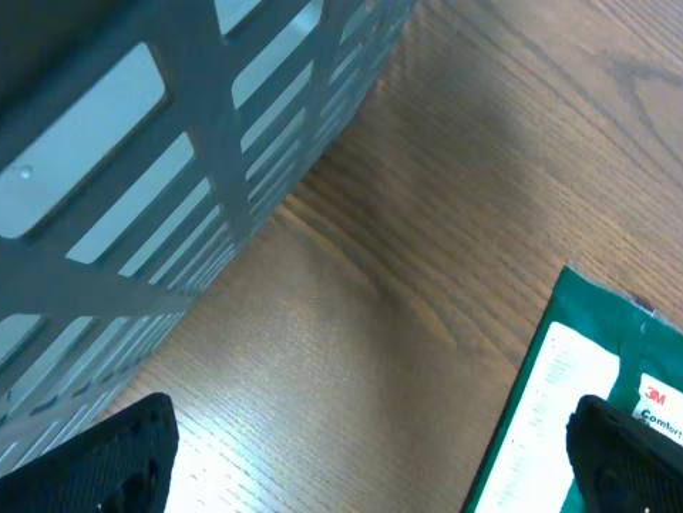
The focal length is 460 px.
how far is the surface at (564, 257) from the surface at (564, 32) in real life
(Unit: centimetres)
Around 17.7 centimetres, point to point.
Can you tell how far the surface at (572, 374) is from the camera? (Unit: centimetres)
It's 28.7 centimetres away.
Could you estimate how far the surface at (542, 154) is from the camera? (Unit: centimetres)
Roughly 32.2 centimetres from the viewpoint.
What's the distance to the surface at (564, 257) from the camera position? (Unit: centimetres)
That's 31.0 centimetres.
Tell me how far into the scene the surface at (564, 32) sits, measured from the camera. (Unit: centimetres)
The depth is 34.3 centimetres.
